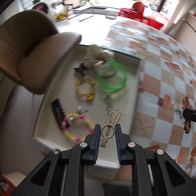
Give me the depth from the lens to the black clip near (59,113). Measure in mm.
213
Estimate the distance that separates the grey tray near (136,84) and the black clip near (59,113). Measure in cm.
20.7
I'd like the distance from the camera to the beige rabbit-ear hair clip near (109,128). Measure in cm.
12.3
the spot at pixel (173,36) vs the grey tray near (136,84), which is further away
spot at pixel (173,36)
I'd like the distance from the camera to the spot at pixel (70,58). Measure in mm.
265
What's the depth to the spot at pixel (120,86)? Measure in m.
0.242
